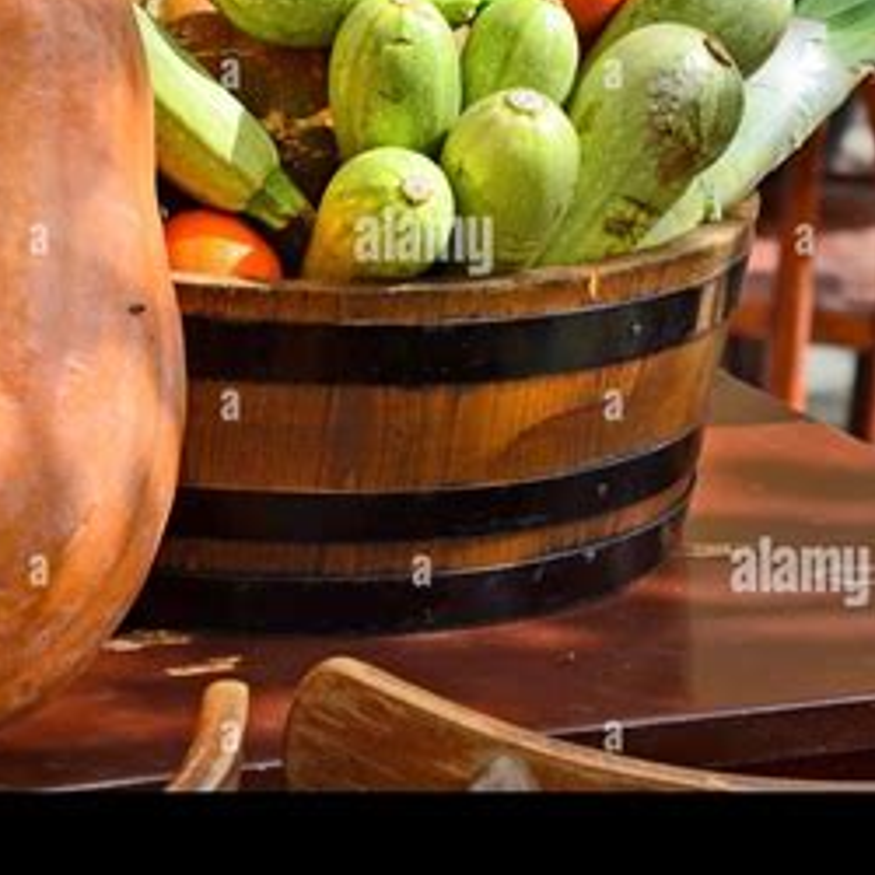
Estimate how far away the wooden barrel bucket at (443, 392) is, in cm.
201.9
